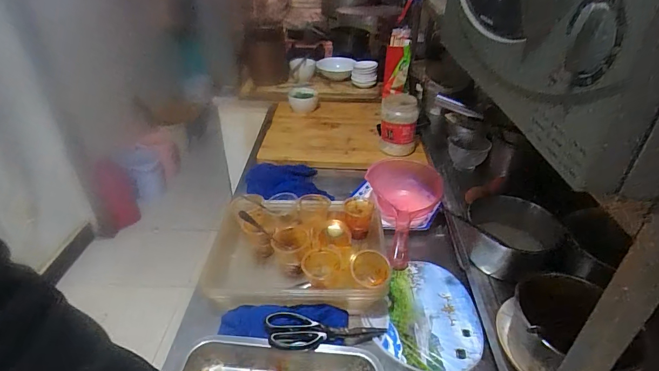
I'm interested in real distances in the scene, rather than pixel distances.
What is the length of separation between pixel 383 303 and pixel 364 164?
460 mm

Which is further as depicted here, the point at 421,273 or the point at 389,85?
the point at 389,85

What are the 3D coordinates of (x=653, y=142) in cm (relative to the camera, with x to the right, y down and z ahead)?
(22.4, -3.0, 26.7)

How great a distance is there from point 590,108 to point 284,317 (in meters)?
0.495

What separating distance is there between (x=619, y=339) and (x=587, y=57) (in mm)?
251

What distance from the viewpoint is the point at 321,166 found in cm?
107.6

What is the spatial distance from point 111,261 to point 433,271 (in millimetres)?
1609

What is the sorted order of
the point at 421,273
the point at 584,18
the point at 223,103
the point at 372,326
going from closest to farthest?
1. the point at 584,18
2. the point at 372,326
3. the point at 421,273
4. the point at 223,103

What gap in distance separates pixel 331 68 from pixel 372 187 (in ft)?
2.544

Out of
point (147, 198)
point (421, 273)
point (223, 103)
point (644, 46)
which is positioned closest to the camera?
point (644, 46)

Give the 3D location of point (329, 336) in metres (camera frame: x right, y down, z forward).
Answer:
(0.000, 0.233, 0.596)

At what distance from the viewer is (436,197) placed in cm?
92.6

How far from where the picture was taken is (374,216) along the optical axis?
76.8cm

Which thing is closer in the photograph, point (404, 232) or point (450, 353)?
point (450, 353)

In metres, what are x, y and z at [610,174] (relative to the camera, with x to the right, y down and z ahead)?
(0.208, -0.008, 0.286)

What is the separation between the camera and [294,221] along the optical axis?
31.68 inches

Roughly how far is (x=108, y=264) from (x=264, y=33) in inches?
49.31

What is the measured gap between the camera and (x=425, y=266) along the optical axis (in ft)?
2.525

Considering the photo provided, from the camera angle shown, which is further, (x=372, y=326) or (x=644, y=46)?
(x=372, y=326)

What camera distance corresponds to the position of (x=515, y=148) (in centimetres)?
90.1

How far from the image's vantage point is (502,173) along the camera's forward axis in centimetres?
94.4

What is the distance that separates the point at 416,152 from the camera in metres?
1.140

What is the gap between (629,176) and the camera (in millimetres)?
284
